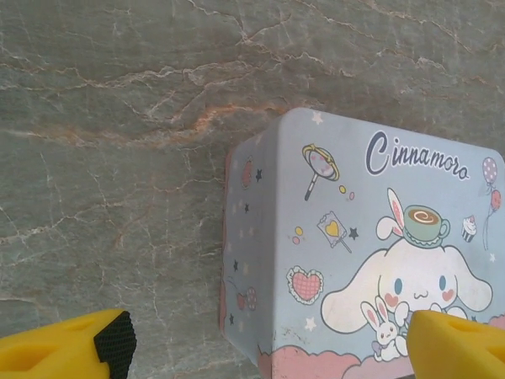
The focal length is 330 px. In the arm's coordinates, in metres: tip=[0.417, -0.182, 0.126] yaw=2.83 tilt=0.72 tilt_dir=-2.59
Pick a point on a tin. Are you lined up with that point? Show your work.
Tin: pixel (370, 253)
Going straight down, the gripper lands at: (176, 276)
Error right in the image ≈ 0.073 m
Error up in the image ≈ 0.015 m
Image right, in the arm's axes = (cos(yaw), sin(yaw)) = (cos(2.83), sin(2.83)) = (-0.952, 0.307)
Image up, in the arm's axes = (-sin(yaw), cos(yaw)) = (-0.307, -0.952)
Move = error right × image right + error up × image up = 0.073 × (-0.952, 0.307) + 0.015 × (-0.307, -0.952) = (-0.074, 0.008) m
Goal = tip + move = (0.417, -0.182) + (-0.074, 0.008) = (0.343, -0.174) m
Length of the move = √((-0.074)² + 0.008²) = 0.074 m
Lined up (within 0.02 m)? 0.074 ≥ 0.02, so no
